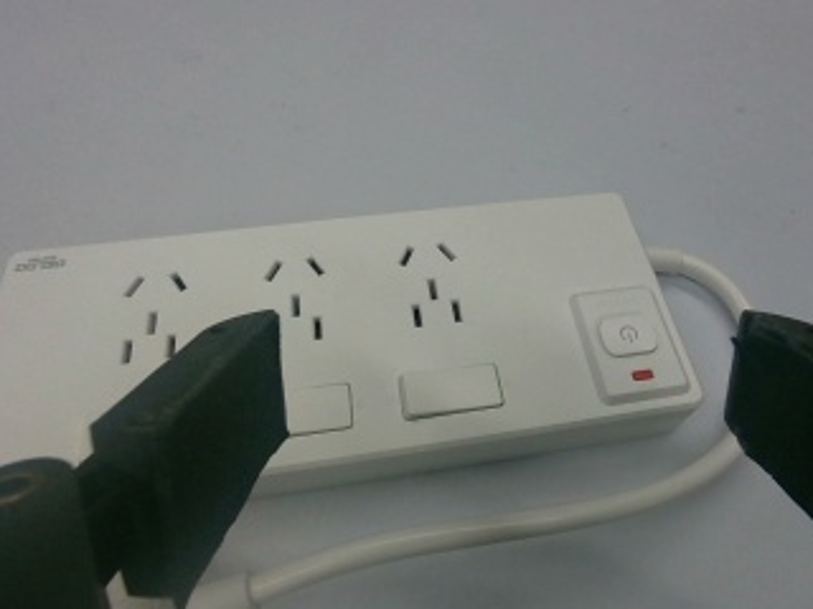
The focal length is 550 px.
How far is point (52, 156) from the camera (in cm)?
23.7
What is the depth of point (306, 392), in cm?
16.2
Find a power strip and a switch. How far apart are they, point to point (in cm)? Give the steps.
Power strip: pixel (483, 348), depth: about 17.2 cm
Switch: pixel (453, 389), depth: about 16.4 cm
Offset in the image plane: about 1.5 cm
Depth offset = 17.2 - 16.4 = 0.8 cm
Total distance = sqrt(offset in the image plane^2 + depth offset^2) = sqrt(1.5^2 + 0.8^2) = 1.7 cm
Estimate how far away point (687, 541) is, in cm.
16.9
